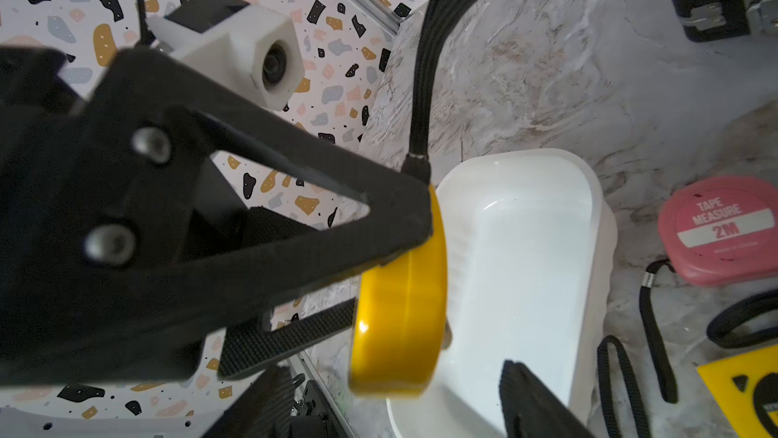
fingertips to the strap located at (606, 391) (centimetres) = 13.8 to the right, 10.7 down and 6.9 forward
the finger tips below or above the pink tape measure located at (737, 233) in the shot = below
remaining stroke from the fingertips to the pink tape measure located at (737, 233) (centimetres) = 9.0
